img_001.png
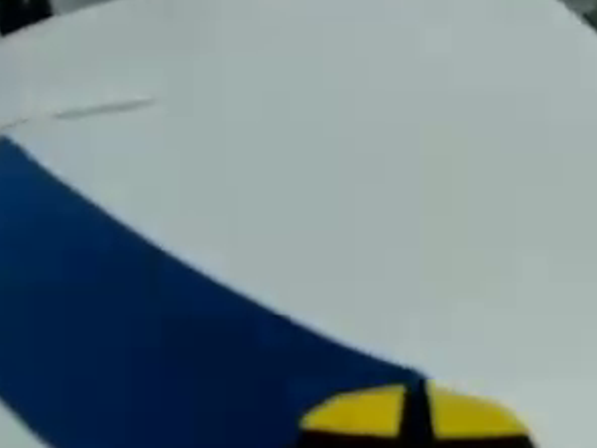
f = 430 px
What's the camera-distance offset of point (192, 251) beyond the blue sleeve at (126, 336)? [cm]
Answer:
Measured from the camera, point (192, 251) sits behind the blue sleeve at (126, 336) by 3.7 cm.
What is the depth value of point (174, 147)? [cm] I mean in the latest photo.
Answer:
The scene depth at point (174, 147) is 29.3 cm.
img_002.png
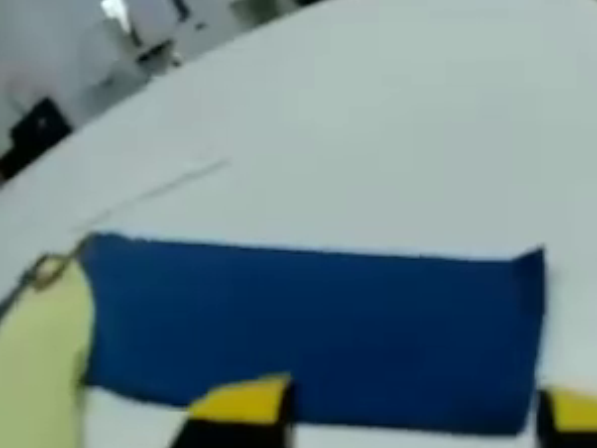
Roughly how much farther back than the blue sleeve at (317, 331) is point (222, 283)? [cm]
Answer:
Behind the blue sleeve at (317, 331), at a greater camera distance, sits point (222, 283), by 6.7 cm.
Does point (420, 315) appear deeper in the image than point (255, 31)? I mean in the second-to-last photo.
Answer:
no
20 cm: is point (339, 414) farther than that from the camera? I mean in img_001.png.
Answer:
no
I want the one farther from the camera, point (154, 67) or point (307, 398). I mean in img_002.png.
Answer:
Of the two, point (154, 67) and point (307, 398), the farther is point (154, 67).
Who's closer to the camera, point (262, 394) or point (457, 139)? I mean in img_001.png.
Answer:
Between point (262, 394) and point (457, 139), the lens is nearest to point (262, 394).
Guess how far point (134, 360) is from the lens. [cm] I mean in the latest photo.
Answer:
The depth of point (134, 360) is 27.1 cm.
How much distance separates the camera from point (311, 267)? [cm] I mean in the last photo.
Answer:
Looking through the camera, point (311, 267) is about 26.1 cm away.
